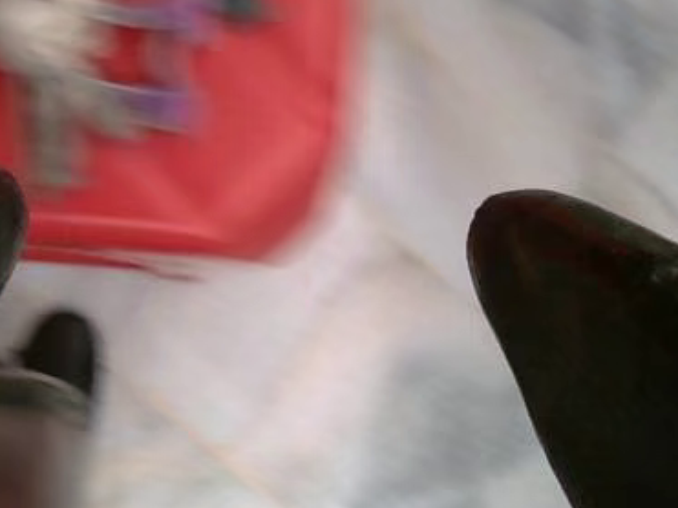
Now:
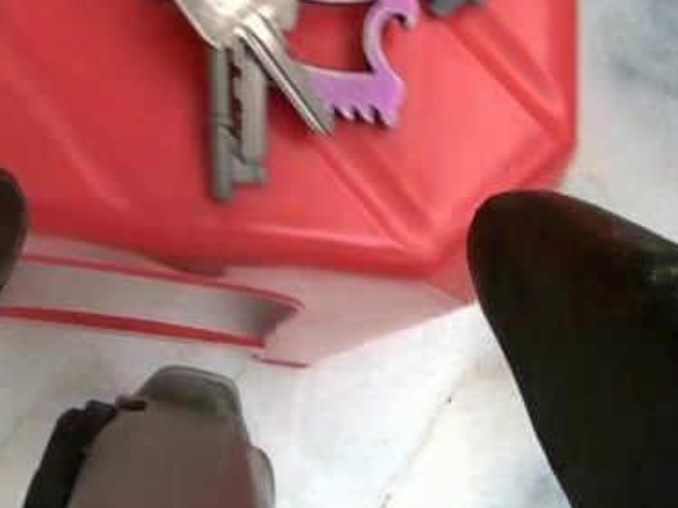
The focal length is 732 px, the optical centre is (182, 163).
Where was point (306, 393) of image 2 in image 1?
[201, 304]
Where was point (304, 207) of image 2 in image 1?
[112, 204]
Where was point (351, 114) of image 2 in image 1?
[152, 123]
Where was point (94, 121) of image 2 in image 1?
out of view
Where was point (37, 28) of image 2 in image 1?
out of view
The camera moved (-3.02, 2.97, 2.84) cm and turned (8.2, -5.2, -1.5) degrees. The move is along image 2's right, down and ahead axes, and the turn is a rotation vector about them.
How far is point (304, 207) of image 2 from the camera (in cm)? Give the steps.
In image 1: (112, 204)
Lens distortion: small
Without the rotation = (112, 204) rotated by (-8.2, 5.2, 1.5) degrees = (176, 309)
Shift in x = 176 - 304 = -128 px
Pixels from centre = 176 - 182 = -6 px
Depth = (focal length * move right - pixels from centre * move ahead) / shift = (732 * (-3.02) - (-6) * 2.84) / (-128) = (-2210.64 - (-17.04)) / (-128) = -2193.6 / (-128) = 17.1 cm
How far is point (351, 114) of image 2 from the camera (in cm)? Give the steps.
In image 1: (152, 123)
Lens distortion: small
Without the rotation = (152, 123) rotated by (-8.2, 5.2, 1.5) degrees = (218, 228)
Shift in x = 218 - 351 = -133 px
Pixels from centre = 218 - 182 = 36 px
Depth = (focal length * move right - pixels from centre * move ahead) / shift = (732 * (-3.02) - 36 * 2.84) / (-133) = (-2210.64 - 102.24) / (-133) = -2312.88 / (-133) = 17.4 cm
